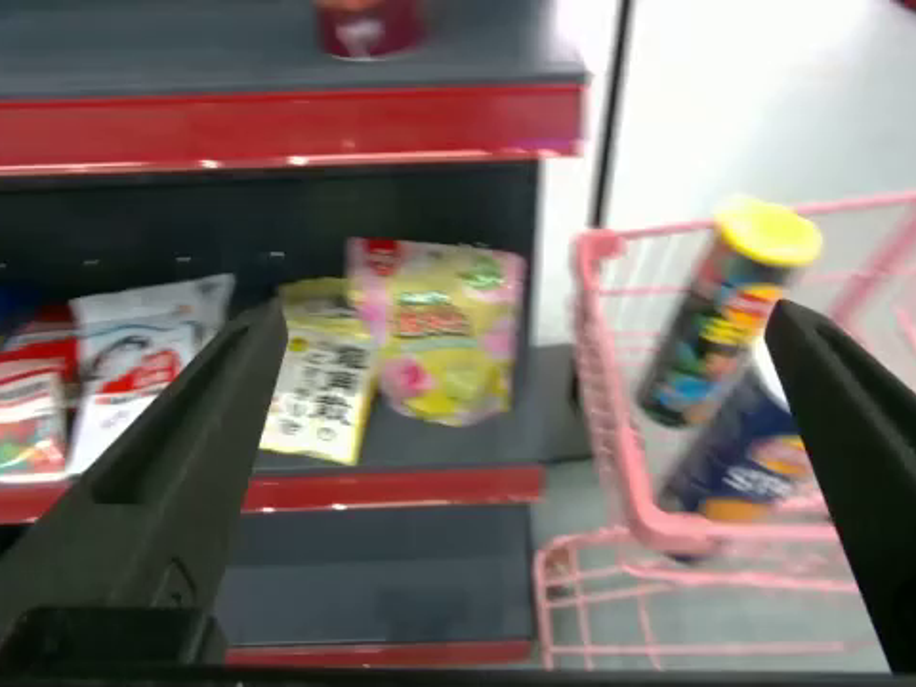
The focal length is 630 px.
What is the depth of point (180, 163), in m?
0.364
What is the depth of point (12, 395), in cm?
70.4
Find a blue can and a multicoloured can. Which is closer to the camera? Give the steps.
Blue can: pixel (741, 468), depth ≈ 39.0 cm
Multicoloured can: pixel (768, 241), depth ≈ 45.0 cm
Comparison: 39.0 < 45.0
Closer: blue can
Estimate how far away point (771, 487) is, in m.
0.393
